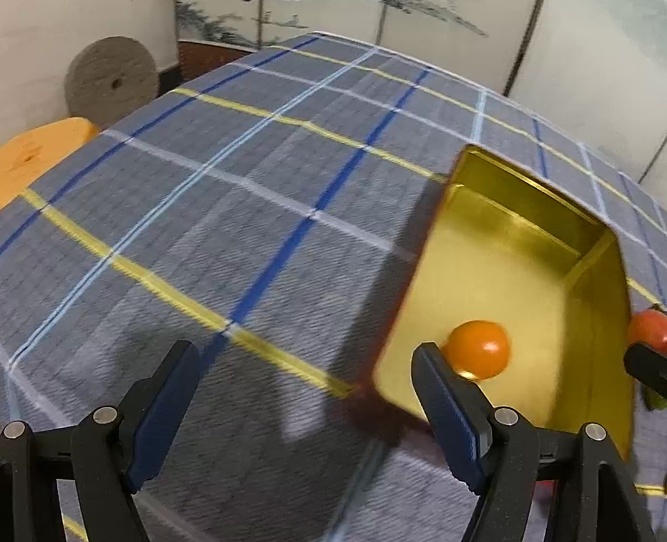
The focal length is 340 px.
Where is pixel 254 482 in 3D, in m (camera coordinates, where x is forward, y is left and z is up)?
(0.141, 0.036, -0.104)

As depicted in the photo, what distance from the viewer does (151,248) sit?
0.693 feet

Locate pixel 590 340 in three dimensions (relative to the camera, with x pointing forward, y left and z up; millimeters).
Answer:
(224, -217, -61)

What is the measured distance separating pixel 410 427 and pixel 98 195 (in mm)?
286

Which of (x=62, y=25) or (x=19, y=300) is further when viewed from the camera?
(x=62, y=25)

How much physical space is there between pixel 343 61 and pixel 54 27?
1.239 meters

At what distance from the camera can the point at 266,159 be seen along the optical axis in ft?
0.931

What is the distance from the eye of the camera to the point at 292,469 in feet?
0.493

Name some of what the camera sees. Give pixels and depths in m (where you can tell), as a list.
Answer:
- orange stool (29,167): 0.445 m
- gold tin (525,233): 0.281 m
- tomato (652,331)
- checked tablecloth (219,222): 0.234 m
- stone disc (110,80): 1.043 m

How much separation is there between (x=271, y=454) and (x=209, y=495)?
3.9 centimetres

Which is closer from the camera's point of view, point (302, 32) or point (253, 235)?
point (253, 235)

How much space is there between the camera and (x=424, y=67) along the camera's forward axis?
0.512 metres

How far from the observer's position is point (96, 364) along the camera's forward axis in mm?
157

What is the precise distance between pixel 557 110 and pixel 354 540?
0.999 meters

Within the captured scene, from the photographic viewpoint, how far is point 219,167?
26.9cm

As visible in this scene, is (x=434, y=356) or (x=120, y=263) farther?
(x=120, y=263)

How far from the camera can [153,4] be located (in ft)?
3.418

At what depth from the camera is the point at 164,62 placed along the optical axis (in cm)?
131.4
